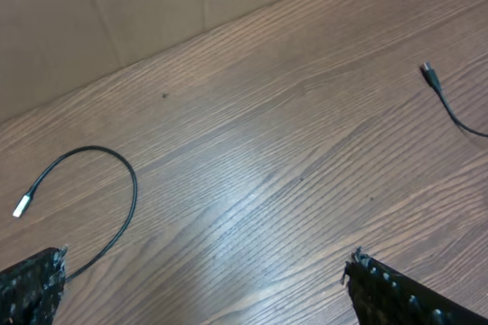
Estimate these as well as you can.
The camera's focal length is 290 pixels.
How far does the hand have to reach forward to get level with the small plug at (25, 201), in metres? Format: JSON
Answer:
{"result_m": 0.259}
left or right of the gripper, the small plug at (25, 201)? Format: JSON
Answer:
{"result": "left"}
